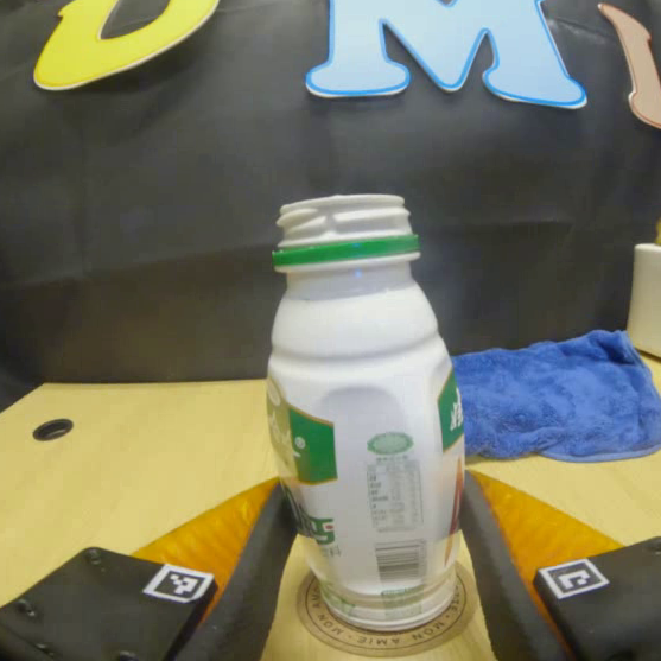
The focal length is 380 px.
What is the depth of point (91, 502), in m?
0.202
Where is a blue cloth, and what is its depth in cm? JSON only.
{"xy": [564, 402], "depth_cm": 28.4}
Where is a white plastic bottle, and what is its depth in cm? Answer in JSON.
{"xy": [363, 400], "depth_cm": 8.6}
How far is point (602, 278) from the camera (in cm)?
42.9
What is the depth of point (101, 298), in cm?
38.7
